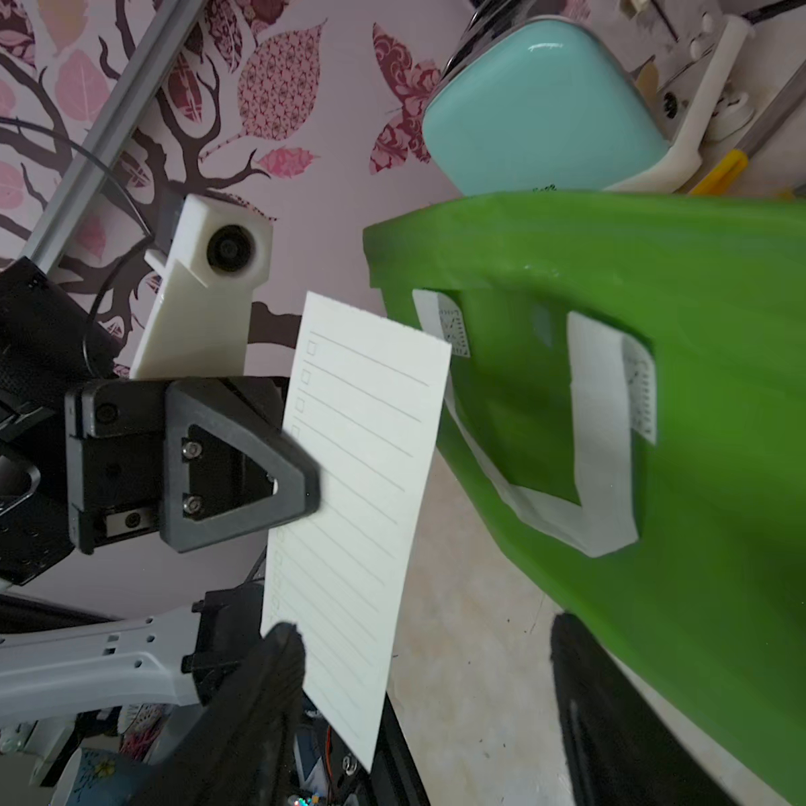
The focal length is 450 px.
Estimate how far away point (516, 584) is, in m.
0.37
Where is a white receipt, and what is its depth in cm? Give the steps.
Pixel: (367, 381)
Edges: (307, 694), (380, 318)
Apparent size = sqrt((380 - 307)^2 + (694 - 318)^2) = 383 px
Actual size: about 13.6 cm
Depth = focal length * actual size / apparent size = 450 * 13.6 / 383 = 16.0 cm
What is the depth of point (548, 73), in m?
0.38
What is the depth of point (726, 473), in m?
0.12
